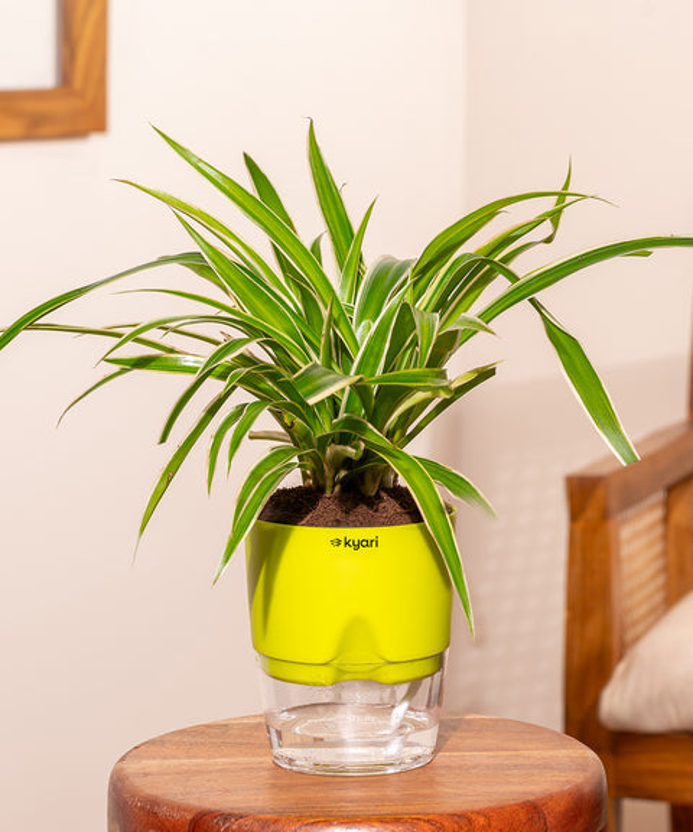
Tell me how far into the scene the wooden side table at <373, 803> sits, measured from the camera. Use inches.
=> 37.9 inches.
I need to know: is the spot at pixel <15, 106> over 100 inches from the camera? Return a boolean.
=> False
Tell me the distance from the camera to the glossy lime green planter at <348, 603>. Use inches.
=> 39.3 inches.
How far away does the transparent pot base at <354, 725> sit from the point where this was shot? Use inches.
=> 39.5 inches.
